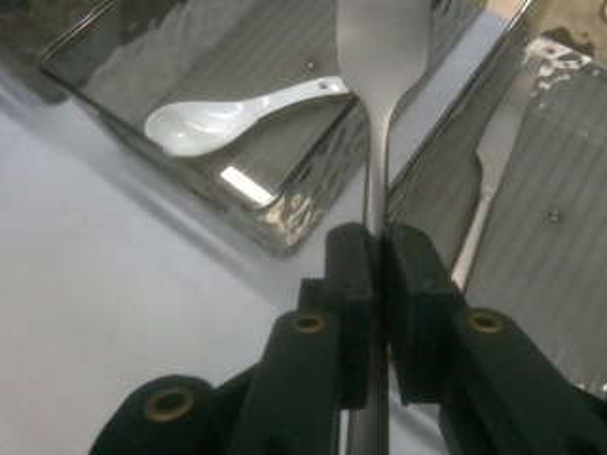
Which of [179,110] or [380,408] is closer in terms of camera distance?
[380,408]

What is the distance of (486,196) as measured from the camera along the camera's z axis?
0.245 metres

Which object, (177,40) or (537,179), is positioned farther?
(177,40)

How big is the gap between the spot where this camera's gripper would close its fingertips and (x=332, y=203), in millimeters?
146

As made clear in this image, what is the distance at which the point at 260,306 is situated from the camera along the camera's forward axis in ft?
0.787

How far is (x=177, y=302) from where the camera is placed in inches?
9.70

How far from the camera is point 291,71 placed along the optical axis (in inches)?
11.72

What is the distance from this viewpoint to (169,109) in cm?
26.9

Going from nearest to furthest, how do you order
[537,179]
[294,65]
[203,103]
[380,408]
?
1. [380,408]
2. [537,179]
3. [203,103]
4. [294,65]

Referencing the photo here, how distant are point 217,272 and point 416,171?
0.130 m

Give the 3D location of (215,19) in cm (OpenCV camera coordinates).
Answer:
(-6.3, -14.9, 30.0)

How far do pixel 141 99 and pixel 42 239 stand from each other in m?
0.110

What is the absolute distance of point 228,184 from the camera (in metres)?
0.269

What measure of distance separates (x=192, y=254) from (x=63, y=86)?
0.110 m

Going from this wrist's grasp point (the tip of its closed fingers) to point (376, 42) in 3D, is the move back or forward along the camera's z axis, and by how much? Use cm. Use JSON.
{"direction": "back", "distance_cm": 2.0}

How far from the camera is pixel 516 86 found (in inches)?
10.89

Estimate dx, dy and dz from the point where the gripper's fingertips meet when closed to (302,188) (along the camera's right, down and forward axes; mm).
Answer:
(-18, -25, 87)

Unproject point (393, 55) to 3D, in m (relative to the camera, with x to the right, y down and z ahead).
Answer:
(0.020, -0.038, 0.090)

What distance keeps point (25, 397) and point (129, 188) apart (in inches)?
5.16

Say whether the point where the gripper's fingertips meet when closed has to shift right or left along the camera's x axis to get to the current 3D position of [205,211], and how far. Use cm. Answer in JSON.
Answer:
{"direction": "left", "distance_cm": 7.9}

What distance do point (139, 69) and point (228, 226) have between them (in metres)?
0.118

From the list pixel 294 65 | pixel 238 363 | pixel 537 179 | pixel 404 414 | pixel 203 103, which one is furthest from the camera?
pixel 294 65

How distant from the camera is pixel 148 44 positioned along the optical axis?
0.268m

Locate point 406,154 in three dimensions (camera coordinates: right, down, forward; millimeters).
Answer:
(68, -48, 265)

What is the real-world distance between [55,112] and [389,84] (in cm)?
29.6

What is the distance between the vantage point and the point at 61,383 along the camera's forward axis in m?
0.237

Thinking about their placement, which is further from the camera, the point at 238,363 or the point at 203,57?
the point at 203,57
